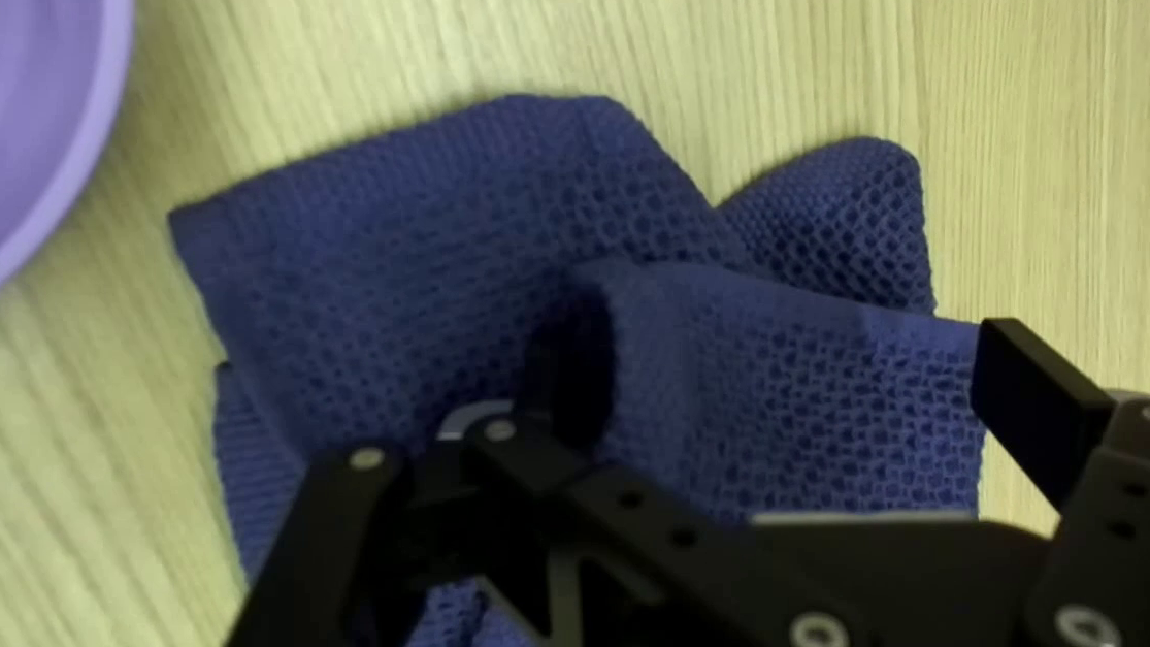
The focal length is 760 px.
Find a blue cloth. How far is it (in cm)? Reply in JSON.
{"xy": [497, 222], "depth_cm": 15.8}
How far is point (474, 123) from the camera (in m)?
0.156
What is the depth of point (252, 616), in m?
0.082
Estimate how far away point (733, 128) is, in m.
0.197
